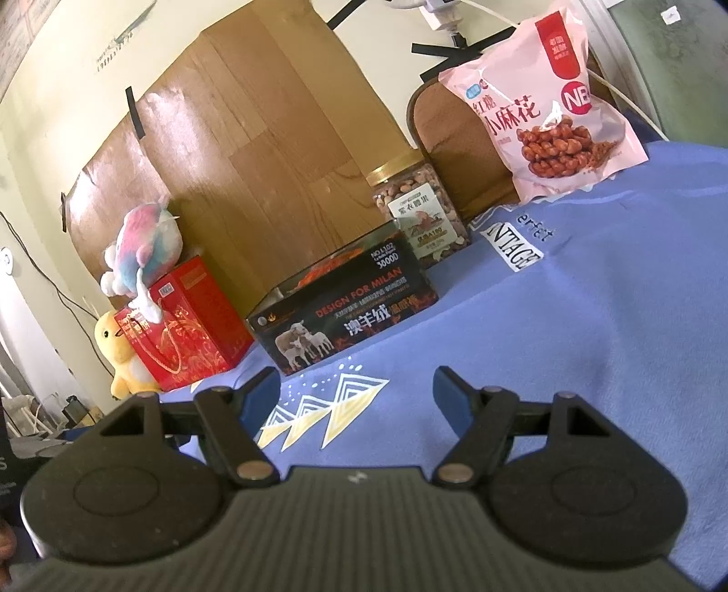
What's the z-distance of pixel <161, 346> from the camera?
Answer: Approximately 54.8cm.
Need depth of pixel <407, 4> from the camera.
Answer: Approximately 34.6cm.
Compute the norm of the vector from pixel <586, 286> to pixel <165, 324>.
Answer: Approximately 59.0cm.
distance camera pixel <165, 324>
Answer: Approximately 51.9cm.
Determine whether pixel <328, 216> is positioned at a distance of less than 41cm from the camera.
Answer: Nope.
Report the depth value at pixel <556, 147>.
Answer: Approximately 34.9cm.
